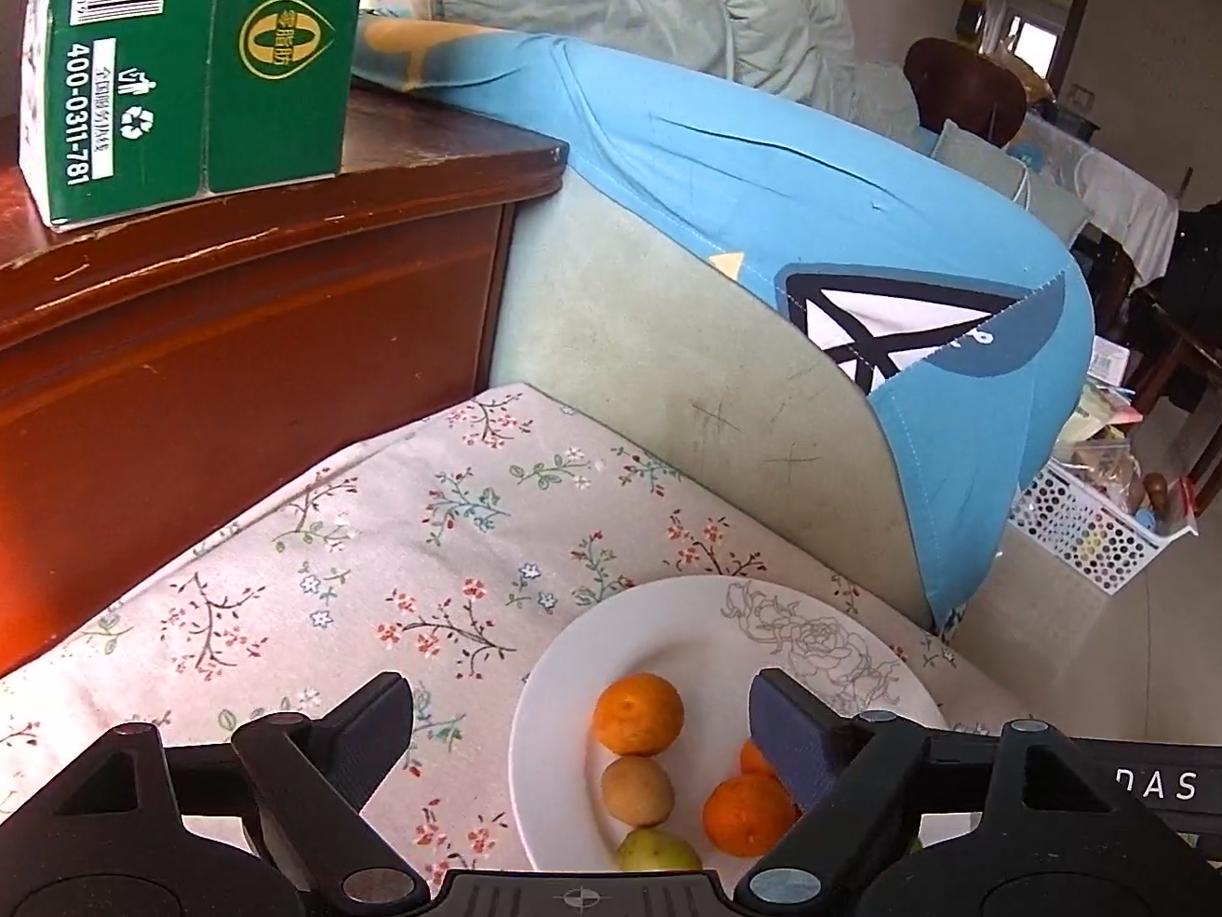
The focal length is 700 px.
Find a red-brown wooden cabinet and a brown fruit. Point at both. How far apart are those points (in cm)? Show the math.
Red-brown wooden cabinet: pixel (146, 367), depth ~ 23.1 cm
Brown fruit: pixel (637, 790), depth ~ 23.4 cm
Gap across the image ~ 24.8 cm
Depth gap = 23.4 - 23.1 = 0.3 cm
Straight-line distance = sqrt(gap across the image**2 + depth gap**2) = sqrt(24.8**2 + 0.3**2) = 24.8 cm
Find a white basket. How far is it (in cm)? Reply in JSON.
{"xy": [1086, 525], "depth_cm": 97.7}
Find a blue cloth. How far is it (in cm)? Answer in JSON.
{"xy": [816, 190], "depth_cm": 28.4}
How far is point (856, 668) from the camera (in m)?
0.310
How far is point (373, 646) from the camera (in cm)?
28.6
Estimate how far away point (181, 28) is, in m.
0.148
